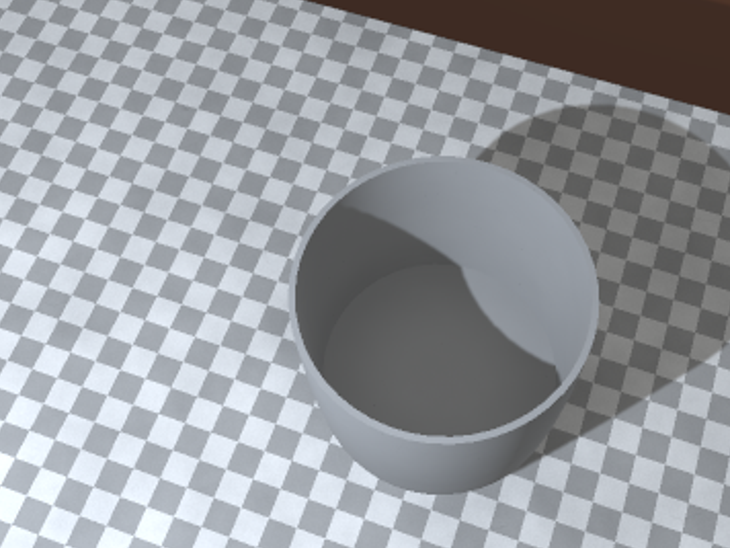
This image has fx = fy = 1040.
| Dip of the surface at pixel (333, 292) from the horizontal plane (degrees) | 87 |
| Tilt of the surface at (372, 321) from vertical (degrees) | 90 |
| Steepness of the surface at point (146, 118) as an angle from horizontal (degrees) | 0 |
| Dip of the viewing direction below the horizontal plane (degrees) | 66 |
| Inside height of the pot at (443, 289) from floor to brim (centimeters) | 10 |
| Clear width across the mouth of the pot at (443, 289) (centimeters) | 13 |
